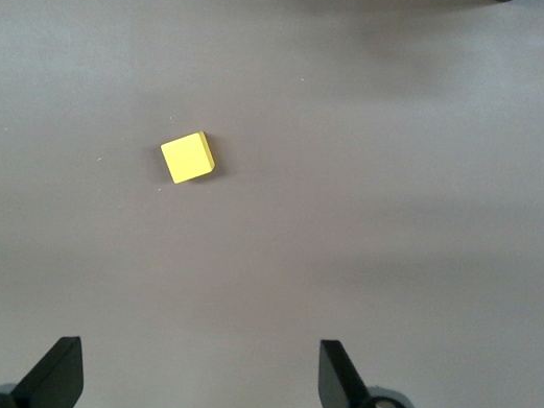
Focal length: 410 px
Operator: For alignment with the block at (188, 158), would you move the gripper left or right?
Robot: That's left.
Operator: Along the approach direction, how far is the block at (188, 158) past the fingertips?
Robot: Around 32.5 centimetres forward.
